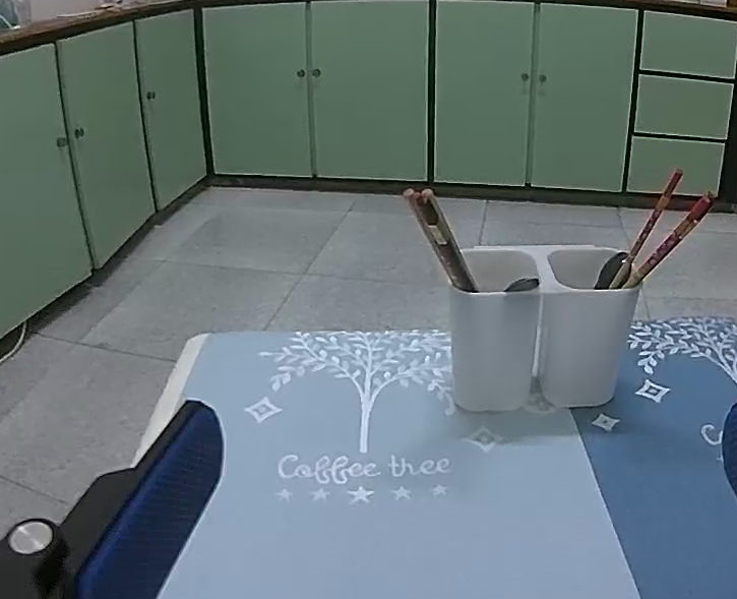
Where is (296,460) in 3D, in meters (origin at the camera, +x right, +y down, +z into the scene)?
(-0.059, 0.127, 0.483)

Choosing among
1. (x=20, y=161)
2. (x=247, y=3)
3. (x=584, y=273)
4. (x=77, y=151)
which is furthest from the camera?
(x=247, y=3)

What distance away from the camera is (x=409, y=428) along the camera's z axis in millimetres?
508

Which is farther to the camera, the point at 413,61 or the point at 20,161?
the point at 413,61

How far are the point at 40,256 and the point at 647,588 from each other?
65.88 inches

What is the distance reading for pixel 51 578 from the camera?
0.236 feet

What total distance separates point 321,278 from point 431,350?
1242 mm

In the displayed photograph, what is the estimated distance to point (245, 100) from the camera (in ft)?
7.71

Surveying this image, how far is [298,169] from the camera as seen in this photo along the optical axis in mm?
2450

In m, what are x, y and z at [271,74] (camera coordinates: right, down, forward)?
(-0.390, -0.846, 2.269)

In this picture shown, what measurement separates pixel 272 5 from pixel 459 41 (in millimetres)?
723

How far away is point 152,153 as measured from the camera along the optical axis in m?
2.10

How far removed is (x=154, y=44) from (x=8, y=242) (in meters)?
0.93

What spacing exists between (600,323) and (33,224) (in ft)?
5.09

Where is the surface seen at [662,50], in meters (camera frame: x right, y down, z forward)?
(1.002, -0.854, 1.855)

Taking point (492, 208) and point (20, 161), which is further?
point (492, 208)

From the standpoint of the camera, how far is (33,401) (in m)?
1.34

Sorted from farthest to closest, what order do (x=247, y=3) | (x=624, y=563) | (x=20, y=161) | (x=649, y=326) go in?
(x=247, y=3), (x=20, y=161), (x=649, y=326), (x=624, y=563)

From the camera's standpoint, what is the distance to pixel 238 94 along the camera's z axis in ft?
7.70

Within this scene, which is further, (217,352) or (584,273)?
(217,352)

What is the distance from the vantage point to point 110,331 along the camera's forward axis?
160.7cm

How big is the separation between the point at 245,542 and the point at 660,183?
84.22 inches

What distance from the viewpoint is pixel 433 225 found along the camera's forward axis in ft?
1.33
